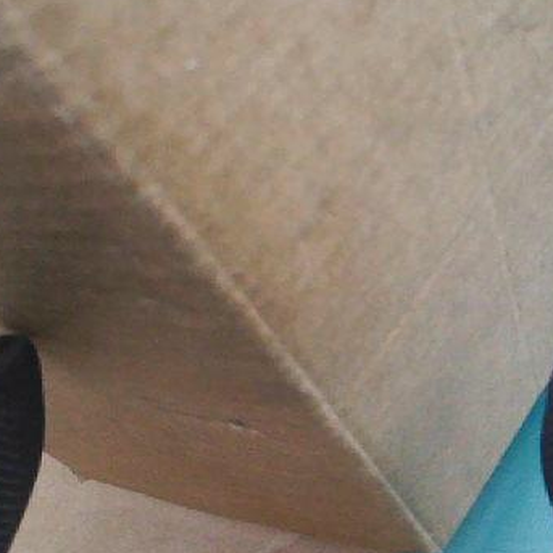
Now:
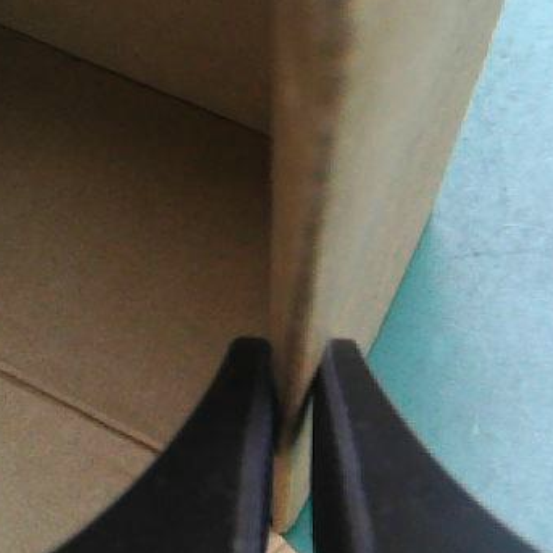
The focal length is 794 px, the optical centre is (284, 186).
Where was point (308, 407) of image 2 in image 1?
on the gripper
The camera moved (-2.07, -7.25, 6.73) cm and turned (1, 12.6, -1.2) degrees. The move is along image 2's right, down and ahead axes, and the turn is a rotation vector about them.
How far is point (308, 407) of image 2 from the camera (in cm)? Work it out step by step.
In image 1: it moves with the camera, so can't triangulate
Estimated depth: about 11.4 cm
